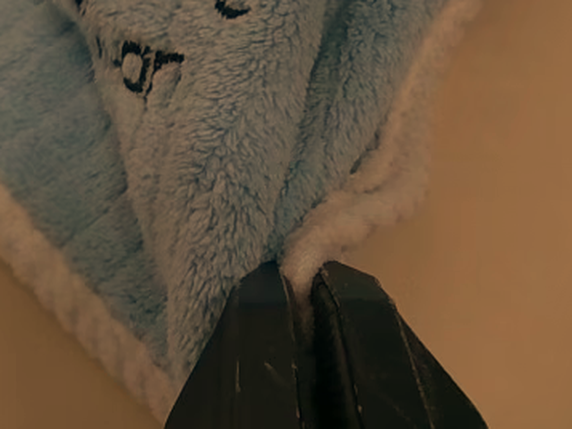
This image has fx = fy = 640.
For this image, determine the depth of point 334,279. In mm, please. 87 mm
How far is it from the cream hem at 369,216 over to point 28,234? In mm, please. 66 mm
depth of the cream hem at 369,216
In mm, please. 105 mm
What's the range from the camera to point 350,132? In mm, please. 108 mm
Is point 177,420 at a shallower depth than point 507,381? Yes
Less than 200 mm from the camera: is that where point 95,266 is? Yes
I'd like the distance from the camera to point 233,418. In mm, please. 62 mm
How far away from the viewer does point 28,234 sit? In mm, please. 121 mm
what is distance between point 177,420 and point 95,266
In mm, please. 59 mm
